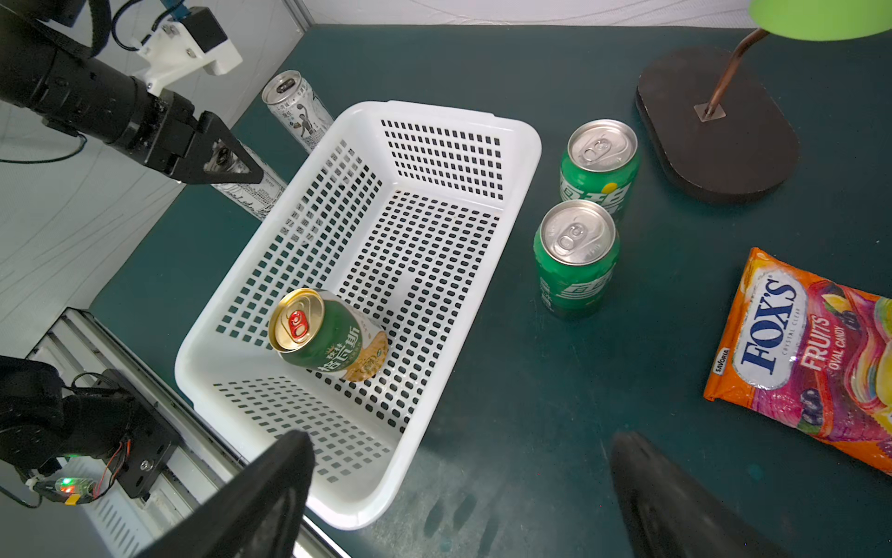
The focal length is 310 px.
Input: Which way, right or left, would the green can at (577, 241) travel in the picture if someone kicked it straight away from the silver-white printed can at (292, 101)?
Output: right
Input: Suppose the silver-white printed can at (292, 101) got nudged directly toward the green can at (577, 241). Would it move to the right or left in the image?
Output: right
